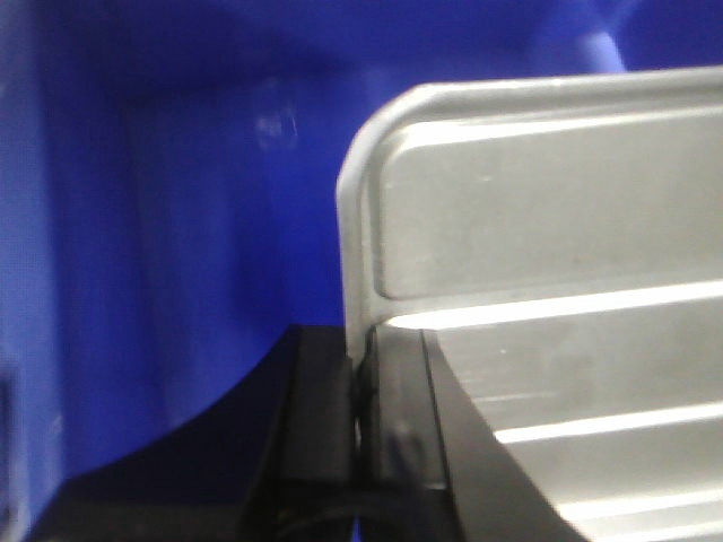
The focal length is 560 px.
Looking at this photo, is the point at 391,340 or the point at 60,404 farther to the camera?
the point at 60,404

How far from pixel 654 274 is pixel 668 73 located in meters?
0.050

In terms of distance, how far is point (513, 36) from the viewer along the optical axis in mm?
400

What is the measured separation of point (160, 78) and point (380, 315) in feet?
1.166

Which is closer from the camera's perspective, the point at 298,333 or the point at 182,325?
the point at 298,333

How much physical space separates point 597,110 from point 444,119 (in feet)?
0.109

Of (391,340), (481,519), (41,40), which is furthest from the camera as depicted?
(41,40)

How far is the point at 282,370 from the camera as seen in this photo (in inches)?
3.77

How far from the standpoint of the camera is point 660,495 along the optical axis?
178 mm

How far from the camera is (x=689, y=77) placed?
0.119 metres

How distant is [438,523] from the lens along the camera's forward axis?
64 millimetres

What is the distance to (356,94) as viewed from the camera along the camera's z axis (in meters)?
0.450

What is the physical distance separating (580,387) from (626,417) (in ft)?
0.062

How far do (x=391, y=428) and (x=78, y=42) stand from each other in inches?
11.91

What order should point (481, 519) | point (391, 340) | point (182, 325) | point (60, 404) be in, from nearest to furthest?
point (481, 519)
point (391, 340)
point (60, 404)
point (182, 325)

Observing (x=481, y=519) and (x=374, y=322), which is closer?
(x=481, y=519)

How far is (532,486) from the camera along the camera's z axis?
0.068 m

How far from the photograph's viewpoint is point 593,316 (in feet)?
0.460

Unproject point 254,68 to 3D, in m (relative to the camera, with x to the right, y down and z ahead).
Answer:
(-0.069, -0.129, 0.408)

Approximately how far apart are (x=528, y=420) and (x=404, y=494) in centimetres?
9.3

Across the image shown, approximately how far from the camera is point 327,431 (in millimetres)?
85

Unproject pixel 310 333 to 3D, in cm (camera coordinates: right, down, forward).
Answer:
(-0.8, 1.8, 11.4)

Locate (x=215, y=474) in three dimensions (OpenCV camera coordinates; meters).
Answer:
(-0.015, 0.025, 0.062)
